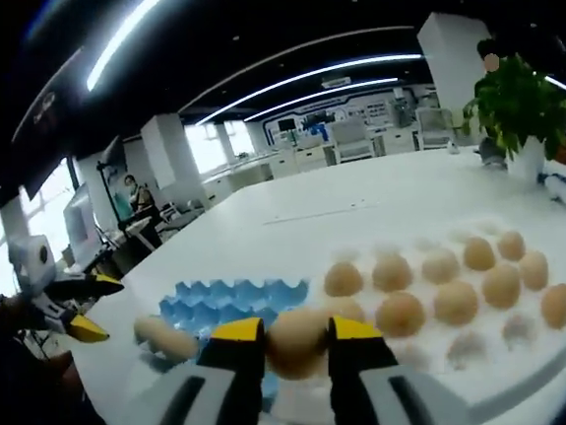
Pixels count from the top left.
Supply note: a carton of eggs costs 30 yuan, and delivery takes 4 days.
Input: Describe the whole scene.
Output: A gripper with yellow tips holds an egg above a white table, with a blue tray and a pale tray of eggs nearby. Another yellow-tipped gripper is at the left, and a leafy green plant stands at the right. Behind the table is a bright room with chairs, windows, a person and long ceiling lights.
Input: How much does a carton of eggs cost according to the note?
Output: 30 yuan
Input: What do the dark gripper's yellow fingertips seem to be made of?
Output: Plastic or rubber
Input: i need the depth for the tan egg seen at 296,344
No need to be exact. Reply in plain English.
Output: Close to 4 in.
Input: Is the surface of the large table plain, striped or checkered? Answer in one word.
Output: Plain
